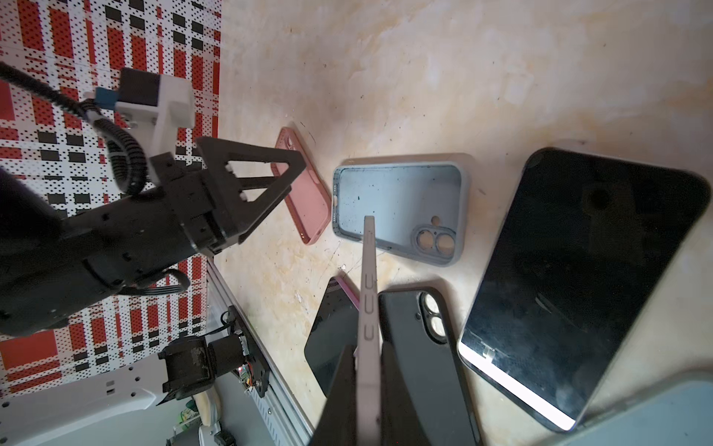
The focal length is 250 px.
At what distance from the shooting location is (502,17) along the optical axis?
0.161 meters

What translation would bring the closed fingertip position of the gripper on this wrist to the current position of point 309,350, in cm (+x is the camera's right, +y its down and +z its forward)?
(-6.9, 11.9, 24.5)

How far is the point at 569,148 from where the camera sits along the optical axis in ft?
0.463

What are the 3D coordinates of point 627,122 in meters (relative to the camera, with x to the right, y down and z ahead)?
(0.133, -0.045, 0.125)

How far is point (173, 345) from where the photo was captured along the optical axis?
42.2 centimetres

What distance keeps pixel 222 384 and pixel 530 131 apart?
839mm

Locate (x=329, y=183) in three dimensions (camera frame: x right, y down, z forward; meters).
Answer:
(-0.038, -0.038, 0.300)

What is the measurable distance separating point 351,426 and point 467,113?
185mm

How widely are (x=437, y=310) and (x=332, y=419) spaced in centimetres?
16.4

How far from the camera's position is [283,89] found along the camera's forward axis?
362mm

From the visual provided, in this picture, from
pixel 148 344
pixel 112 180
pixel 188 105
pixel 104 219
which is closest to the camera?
pixel 104 219

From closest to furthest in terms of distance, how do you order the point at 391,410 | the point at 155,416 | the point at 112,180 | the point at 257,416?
1. the point at 391,410
2. the point at 257,416
3. the point at 112,180
4. the point at 155,416

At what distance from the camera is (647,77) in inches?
4.69

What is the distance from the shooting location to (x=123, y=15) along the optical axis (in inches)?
18.90

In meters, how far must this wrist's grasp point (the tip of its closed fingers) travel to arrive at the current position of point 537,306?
0.120

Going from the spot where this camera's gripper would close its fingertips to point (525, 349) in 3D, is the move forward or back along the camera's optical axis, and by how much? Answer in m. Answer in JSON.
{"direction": "forward", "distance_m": 0.061}

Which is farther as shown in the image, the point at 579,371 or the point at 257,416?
the point at 257,416

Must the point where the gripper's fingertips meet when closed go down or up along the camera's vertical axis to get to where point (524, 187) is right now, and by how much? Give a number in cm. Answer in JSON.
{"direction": "up", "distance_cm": 6.8}

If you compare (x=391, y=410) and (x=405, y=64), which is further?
(x=405, y=64)

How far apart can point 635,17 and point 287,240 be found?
1.240 feet

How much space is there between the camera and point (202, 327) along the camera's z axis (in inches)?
30.74

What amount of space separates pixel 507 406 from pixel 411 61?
25.5 cm

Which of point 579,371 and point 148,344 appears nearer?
point 579,371

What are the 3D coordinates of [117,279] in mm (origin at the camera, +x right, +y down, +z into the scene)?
(-165, 39, 169)

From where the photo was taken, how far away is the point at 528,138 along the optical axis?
15.5 centimetres

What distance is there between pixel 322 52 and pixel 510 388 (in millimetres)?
344

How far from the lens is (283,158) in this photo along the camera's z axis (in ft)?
0.691
